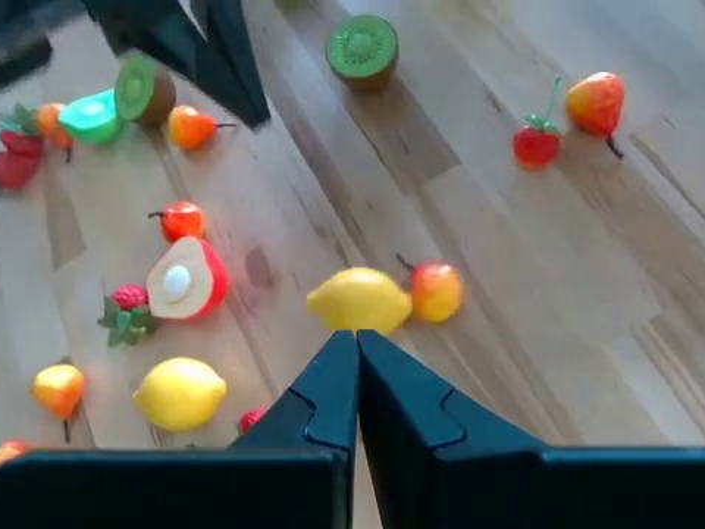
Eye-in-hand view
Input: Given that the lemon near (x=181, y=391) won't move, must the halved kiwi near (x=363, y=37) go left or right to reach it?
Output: left
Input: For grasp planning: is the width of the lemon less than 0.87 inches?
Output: no
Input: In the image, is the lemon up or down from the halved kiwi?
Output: down
